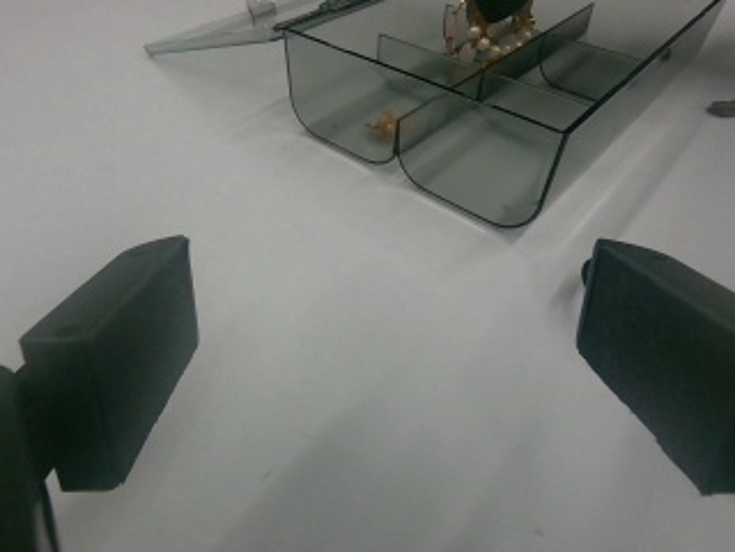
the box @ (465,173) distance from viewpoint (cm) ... 18.0
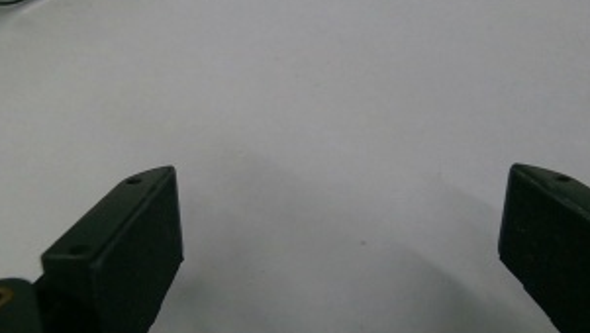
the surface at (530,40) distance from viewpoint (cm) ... 17.1
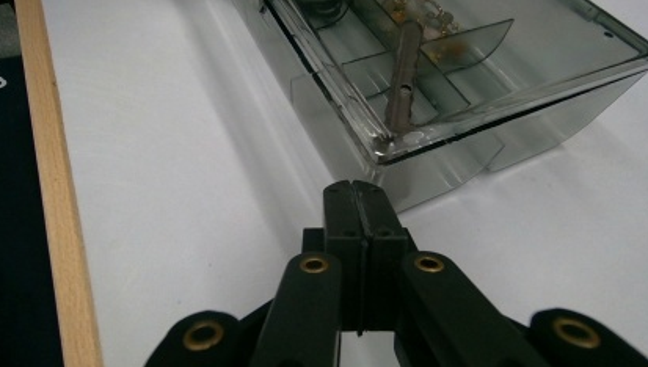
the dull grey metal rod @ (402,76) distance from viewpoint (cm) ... 14.5
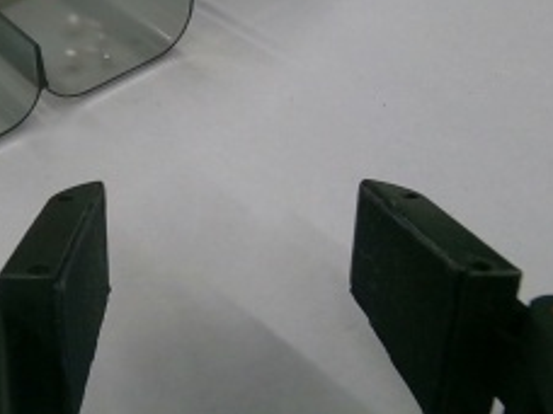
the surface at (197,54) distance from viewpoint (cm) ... 18.5
